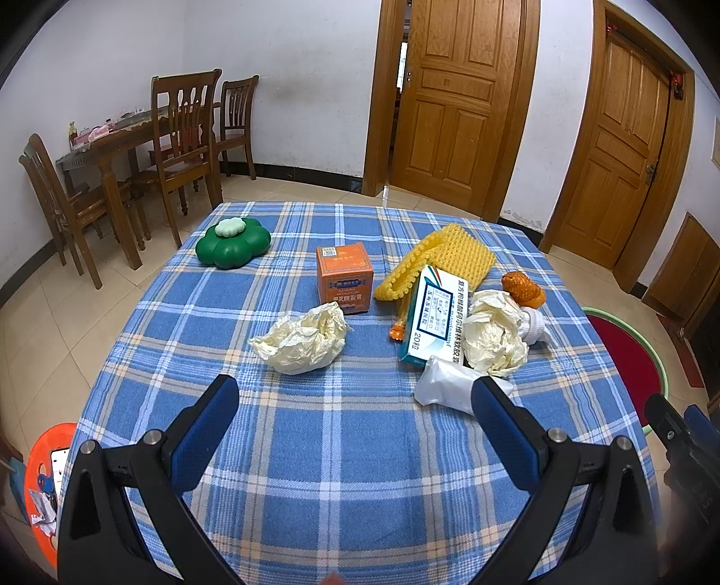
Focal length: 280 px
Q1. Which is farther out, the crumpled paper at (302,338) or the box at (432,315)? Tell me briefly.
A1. The box lies farther out.

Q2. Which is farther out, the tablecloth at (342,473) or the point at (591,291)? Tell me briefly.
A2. The point at (591,291) lies farther out.

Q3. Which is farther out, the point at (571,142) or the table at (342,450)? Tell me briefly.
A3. The point at (571,142) lies farther out.

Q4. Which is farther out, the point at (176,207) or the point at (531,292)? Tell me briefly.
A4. The point at (176,207) lies farther out.

